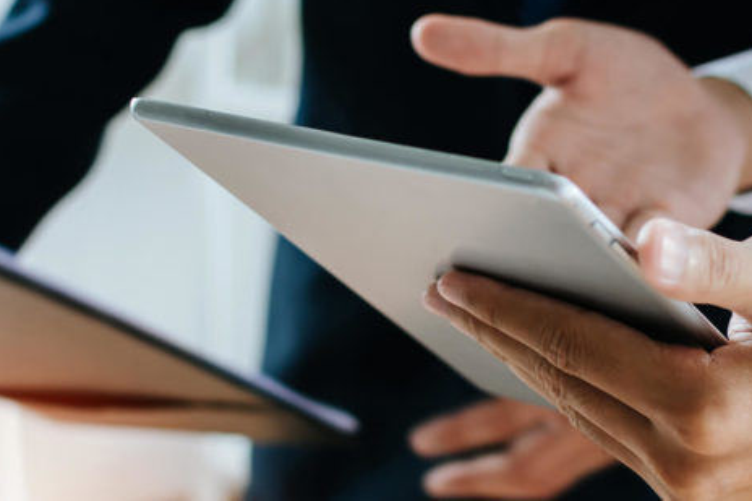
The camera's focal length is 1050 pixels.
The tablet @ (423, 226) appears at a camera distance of 36cm.
